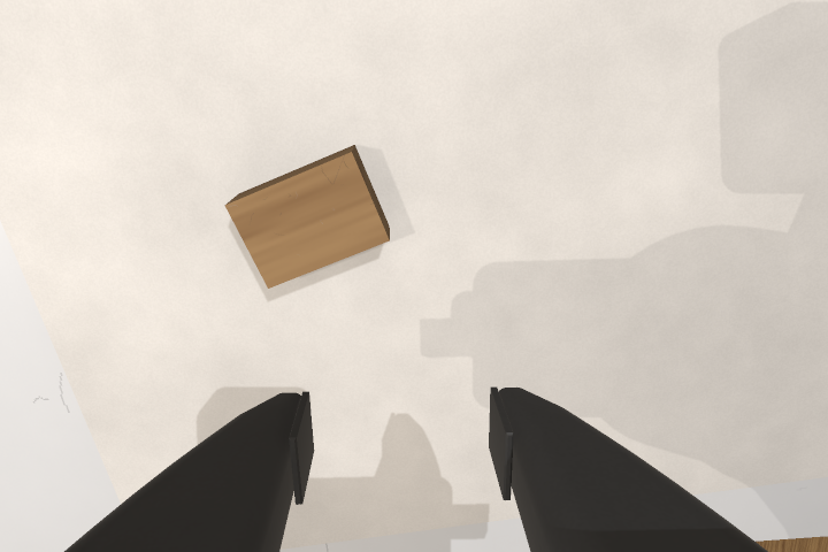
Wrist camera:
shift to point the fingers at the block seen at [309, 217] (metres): 0.03 left, 0.03 up
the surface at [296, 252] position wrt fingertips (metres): 0.03 left, 0.02 up, 0.07 forward
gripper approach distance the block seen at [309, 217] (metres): 0.07
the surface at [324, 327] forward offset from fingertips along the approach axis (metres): 0.09
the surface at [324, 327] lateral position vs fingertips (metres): 0.03 left
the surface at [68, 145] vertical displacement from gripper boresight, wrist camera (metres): 0.05 up
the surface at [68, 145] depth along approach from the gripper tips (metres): 0.09
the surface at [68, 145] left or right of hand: left
